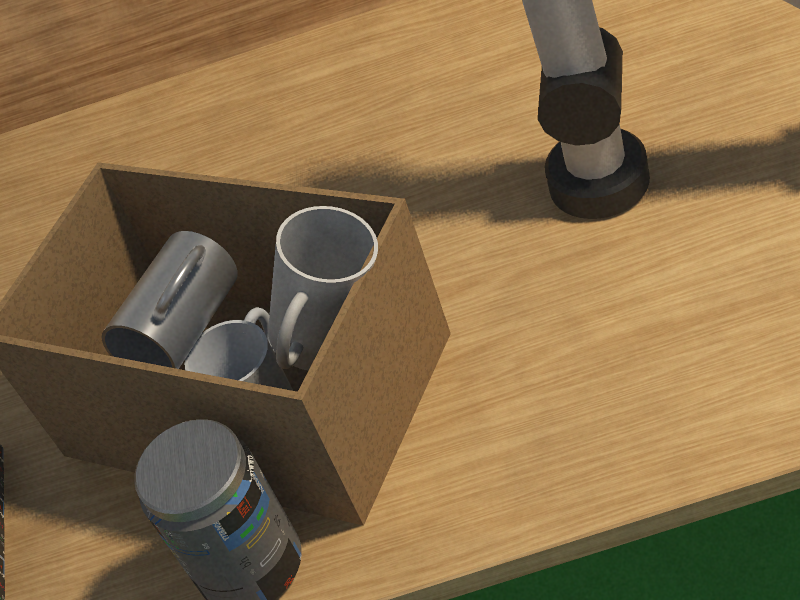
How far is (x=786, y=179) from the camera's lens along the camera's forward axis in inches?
48.37

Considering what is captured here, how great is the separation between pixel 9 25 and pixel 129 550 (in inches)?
24.77

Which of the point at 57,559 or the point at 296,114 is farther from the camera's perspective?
the point at 296,114

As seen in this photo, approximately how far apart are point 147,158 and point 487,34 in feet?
1.268

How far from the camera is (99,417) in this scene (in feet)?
3.703

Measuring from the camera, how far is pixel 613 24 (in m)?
1.427

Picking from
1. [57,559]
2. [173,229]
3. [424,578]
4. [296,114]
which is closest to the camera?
[424,578]

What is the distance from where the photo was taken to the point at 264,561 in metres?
1.034

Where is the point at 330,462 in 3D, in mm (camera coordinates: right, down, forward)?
(-52, 122, 1033)

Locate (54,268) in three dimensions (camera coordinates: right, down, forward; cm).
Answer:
(-29.3, -2.7, 116.5)

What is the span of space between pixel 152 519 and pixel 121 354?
7.37 inches

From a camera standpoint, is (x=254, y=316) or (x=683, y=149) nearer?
(x=254, y=316)

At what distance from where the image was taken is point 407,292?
1.112 m

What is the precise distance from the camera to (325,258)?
111.8 centimetres

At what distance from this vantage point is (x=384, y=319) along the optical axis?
3.541ft

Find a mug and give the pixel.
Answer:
[309, 298]

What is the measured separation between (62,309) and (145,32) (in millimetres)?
443

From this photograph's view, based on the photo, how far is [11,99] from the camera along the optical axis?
153.3 cm
